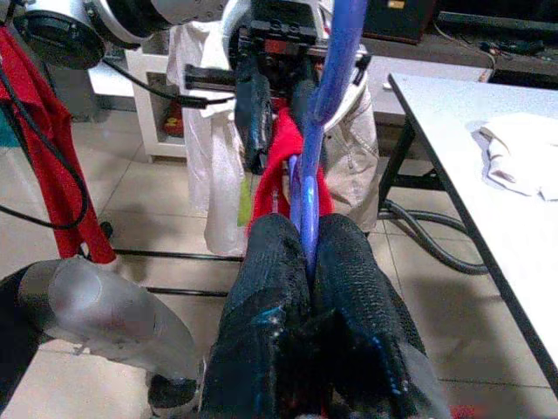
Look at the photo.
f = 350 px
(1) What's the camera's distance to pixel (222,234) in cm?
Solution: 82.5
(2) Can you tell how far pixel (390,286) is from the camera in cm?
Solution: 7.3
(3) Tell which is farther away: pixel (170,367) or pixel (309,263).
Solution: pixel (170,367)
